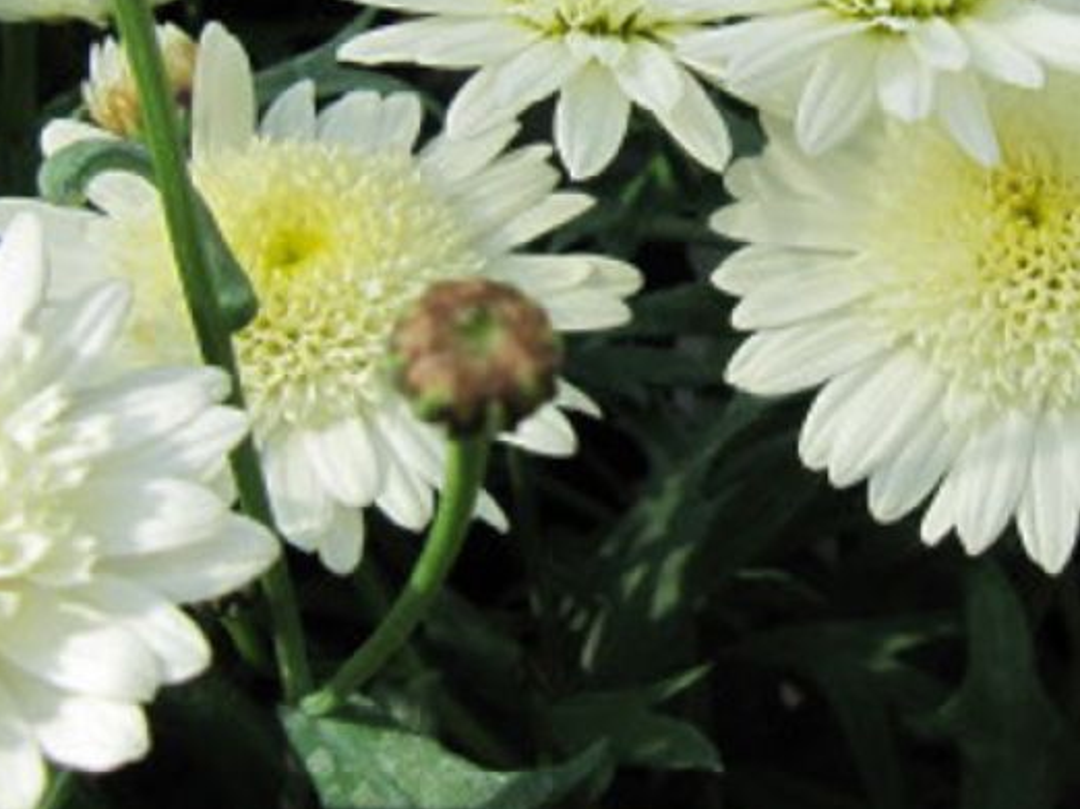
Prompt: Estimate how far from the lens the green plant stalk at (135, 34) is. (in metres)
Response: Around 0.266 metres.

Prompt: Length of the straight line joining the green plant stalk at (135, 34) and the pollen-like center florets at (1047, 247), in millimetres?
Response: 80 millimetres or so.

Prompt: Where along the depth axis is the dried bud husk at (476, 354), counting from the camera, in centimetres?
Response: Around 25.7 centimetres.

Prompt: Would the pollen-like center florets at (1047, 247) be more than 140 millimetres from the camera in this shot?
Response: Yes

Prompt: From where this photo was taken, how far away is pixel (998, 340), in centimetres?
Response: The camera is 30.1 centimetres from pixel (998, 340).

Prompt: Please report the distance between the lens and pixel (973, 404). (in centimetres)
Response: 30.1 centimetres from the camera.

